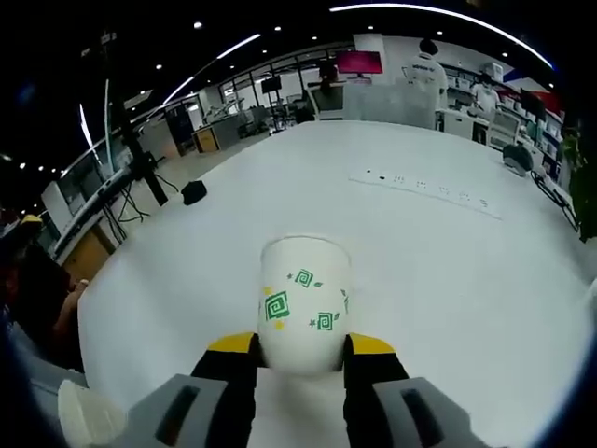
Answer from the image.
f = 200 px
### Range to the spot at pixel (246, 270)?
The camera is separated from the spot at pixel (246, 270) by 22.2 cm.

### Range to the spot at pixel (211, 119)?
The camera is separated from the spot at pixel (211, 119) by 398.6 cm.

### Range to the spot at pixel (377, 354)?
The camera is separated from the spot at pixel (377, 354) by 8.0 cm.

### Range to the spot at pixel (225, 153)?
The camera is separated from the spot at pixel (225, 153) by 376.9 cm.

